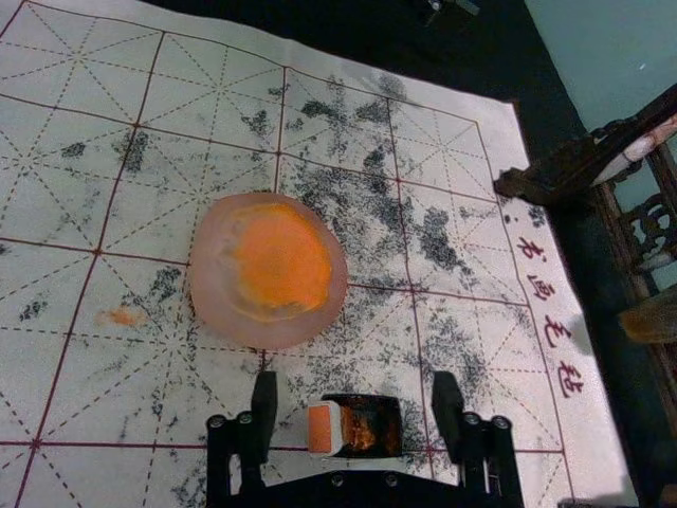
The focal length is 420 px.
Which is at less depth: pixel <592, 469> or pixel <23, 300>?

pixel <23, 300>

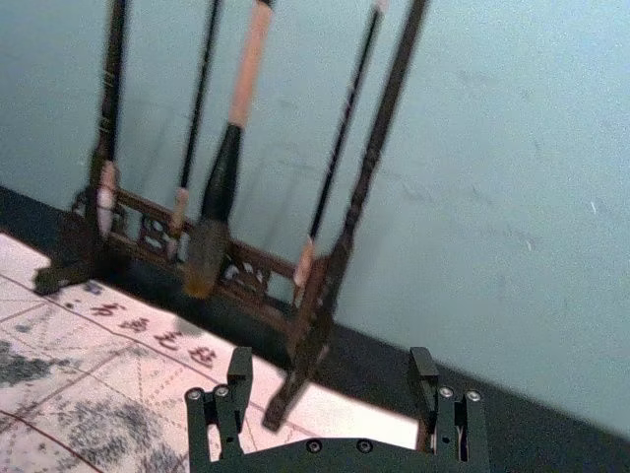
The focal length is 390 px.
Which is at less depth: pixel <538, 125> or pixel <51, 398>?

pixel <51, 398>

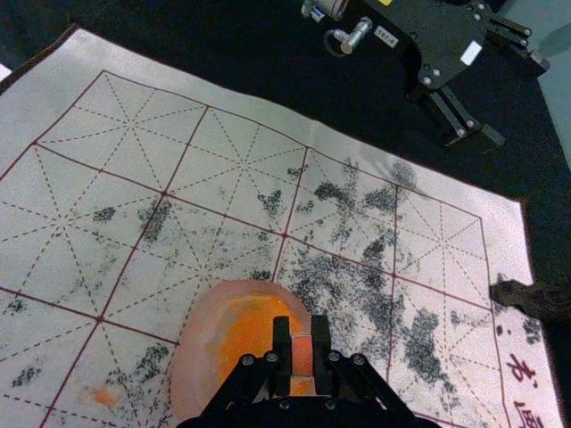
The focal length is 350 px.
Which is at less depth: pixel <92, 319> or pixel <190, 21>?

pixel <92, 319>

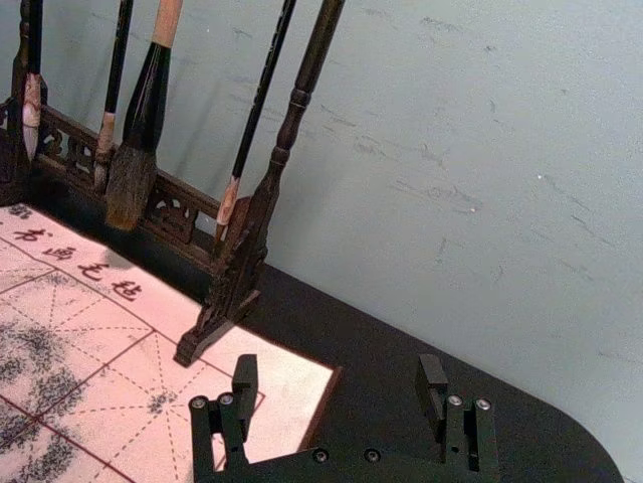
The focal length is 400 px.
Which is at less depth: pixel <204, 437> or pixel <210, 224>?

pixel <204, 437>

